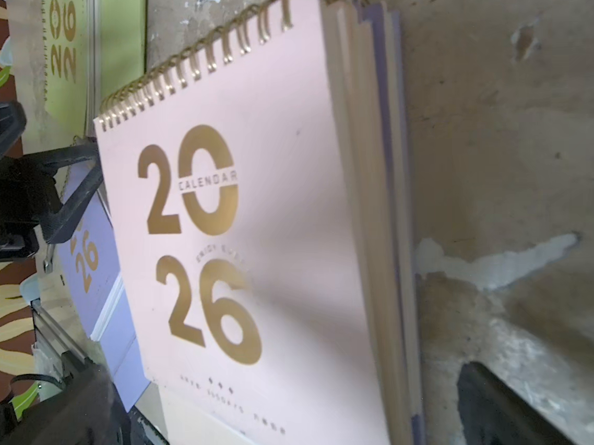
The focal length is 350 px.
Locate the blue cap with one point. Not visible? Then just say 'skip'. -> skip
